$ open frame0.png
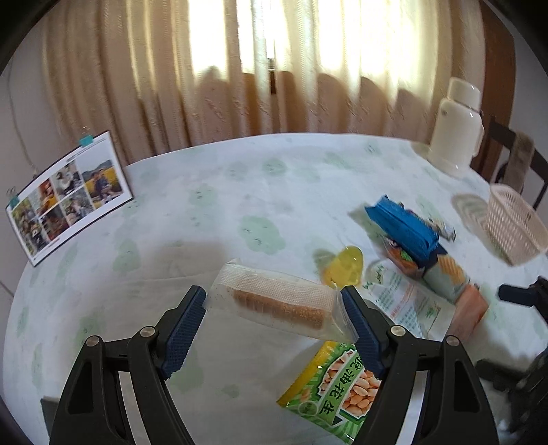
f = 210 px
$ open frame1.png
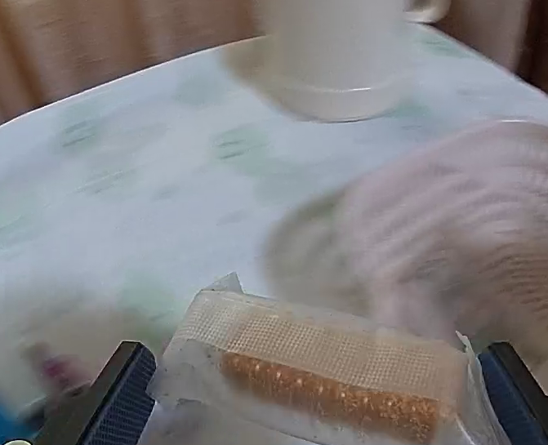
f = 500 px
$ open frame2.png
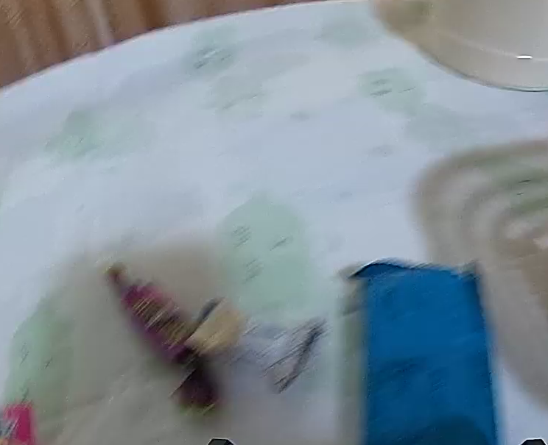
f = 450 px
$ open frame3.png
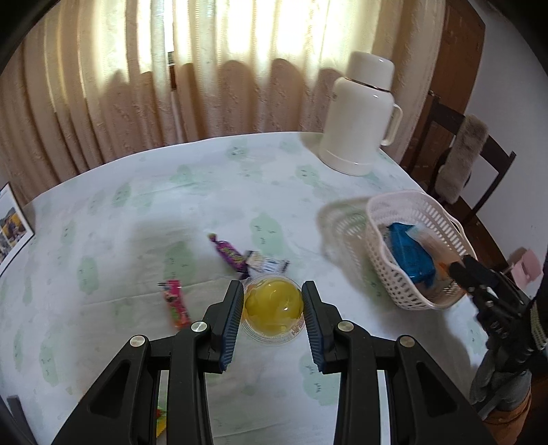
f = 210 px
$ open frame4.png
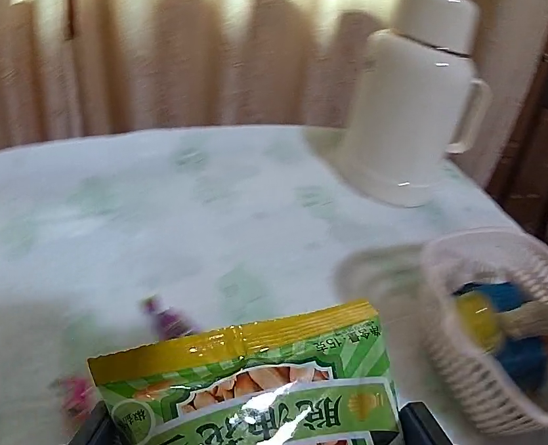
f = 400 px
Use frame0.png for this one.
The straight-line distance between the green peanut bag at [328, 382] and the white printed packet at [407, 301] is 114 mm.
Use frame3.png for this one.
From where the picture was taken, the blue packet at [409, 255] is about 206 mm away.
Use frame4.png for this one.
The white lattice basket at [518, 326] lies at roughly 225 mm from the camera.
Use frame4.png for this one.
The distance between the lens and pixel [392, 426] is 96 mm.
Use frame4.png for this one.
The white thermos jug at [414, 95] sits 375 mm from the camera.
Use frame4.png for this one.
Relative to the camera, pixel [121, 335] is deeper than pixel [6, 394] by 54 mm.
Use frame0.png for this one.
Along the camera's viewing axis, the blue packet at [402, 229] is 198 mm out.
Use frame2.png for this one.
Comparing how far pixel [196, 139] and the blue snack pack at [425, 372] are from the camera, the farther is pixel [196, 139].
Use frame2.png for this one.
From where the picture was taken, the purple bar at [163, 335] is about 175 mm away.
